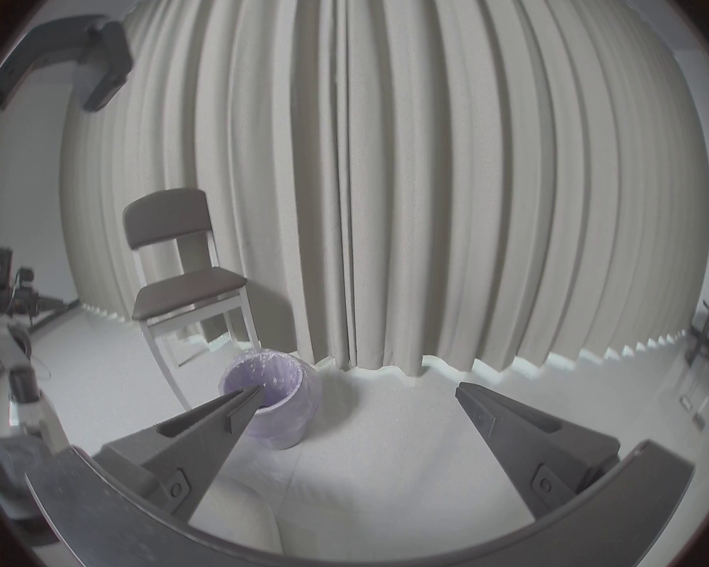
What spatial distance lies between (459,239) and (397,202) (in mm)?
242

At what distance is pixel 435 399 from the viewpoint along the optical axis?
68.3cm

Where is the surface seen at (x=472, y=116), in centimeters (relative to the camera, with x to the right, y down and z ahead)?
(36.3, -52.0, 48.6)

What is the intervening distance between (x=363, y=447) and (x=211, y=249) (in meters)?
1.004

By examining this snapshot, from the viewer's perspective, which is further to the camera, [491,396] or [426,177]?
[426,177]

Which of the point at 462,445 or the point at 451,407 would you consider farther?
the point at 451,407

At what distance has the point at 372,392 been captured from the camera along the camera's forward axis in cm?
74.0

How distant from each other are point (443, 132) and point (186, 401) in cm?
123.5

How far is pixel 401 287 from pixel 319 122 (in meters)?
0.598

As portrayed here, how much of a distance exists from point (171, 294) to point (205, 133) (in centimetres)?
67.4

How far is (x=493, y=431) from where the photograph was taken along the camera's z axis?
0.060m

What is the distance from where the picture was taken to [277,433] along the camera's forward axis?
17.60 inches

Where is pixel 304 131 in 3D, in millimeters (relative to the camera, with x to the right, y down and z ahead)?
(-160, -483, 567)

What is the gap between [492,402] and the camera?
65 millimetres

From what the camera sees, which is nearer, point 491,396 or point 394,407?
point 491,396

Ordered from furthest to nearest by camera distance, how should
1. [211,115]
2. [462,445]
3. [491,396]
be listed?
[211,115]
[462,445]
[491,396]

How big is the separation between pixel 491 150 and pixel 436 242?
1.117 feet

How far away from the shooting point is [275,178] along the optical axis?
27.13 inches

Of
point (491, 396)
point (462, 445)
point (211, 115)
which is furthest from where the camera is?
point (211, 115)

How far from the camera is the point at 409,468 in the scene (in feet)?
1.482

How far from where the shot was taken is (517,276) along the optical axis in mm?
620

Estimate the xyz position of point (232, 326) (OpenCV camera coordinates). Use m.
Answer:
(-0.630, 0.219, 0.978)

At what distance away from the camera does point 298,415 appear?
468 millimetres
